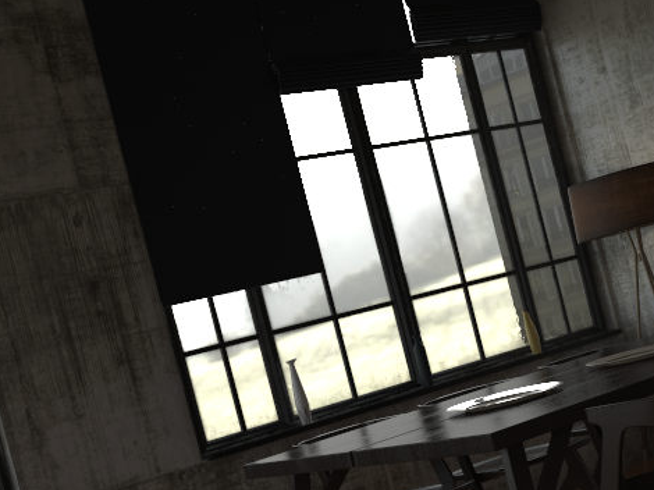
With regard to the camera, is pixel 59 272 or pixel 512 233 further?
pixel 512 233

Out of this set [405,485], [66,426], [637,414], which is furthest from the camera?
[405,485]

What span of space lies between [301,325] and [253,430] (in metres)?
0.78

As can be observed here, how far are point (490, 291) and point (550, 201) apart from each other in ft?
3.24

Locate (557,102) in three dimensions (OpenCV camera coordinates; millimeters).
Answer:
(1692, -1036, 9570)

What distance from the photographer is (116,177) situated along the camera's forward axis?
23.1 ft

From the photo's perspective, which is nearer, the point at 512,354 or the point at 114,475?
the point at 114,475

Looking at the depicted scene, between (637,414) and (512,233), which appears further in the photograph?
(512,233)

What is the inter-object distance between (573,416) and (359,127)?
3940mm

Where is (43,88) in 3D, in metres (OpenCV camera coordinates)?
(-1.57, -0.87, 6.89)

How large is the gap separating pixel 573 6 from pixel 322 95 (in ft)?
7.36

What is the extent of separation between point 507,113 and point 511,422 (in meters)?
4.95

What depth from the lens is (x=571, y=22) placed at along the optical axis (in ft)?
30.9

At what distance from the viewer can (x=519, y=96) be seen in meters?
9.43

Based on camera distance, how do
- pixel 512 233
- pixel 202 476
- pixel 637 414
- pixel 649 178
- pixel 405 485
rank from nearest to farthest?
pixel 637 414, pixel 202 476, pixel 405 485, pixel 649 178, pixel 512 233

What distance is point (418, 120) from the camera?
28.7 ft

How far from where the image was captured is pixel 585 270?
9455 mm

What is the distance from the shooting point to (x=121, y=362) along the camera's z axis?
6.80m

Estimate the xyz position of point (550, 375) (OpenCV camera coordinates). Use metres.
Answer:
(1.16, 0.68, 6.52)

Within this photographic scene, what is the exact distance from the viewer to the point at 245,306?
7.52 meters

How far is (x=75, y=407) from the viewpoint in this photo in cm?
656

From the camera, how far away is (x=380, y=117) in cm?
854

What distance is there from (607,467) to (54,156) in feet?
11.9
